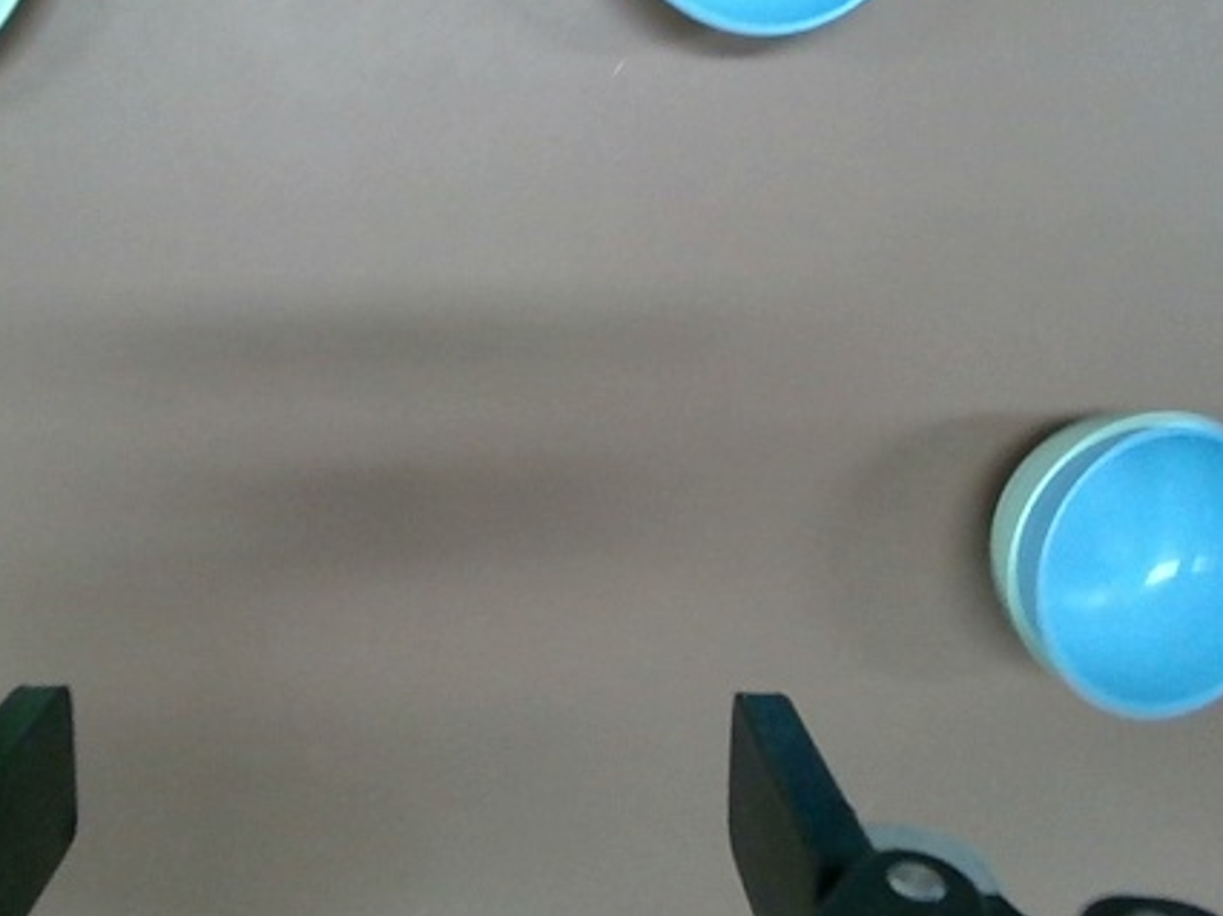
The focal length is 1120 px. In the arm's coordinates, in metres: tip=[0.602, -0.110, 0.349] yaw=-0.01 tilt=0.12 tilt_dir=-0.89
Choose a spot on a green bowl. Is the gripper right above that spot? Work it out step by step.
Green bowl: pixel (1014, 558)
Spot straight below the gripper: (395, 296)
Gap right in the image ≈ 0.282 m
Gap up in the image ≈ -0.125 m
Image right, in the arm's axes = (cos(yaw), sin(yaw)) = (cos(-0.01), sin(-0.01)) = (1.000, -0.010)
Image up, in the arm's axes = (-sin(yaw), cos(yaw)) = (0.010, 1.000)
Move = gap right · image right + gap up · image up = 0.282 · (1.000, -0.010) + (-0.125) · (0.010, 1.000) = (0.281, -0.128) m
New position = tip + move = (0.602, -0.110) + (0.281, -0.128) = (0.883, -0.238) m
Distance to move = √(0.281² + (-0.128)²) = 0.309 m
Lined up (within 0.02 m)? 0.309 ≥ 0.02, so no
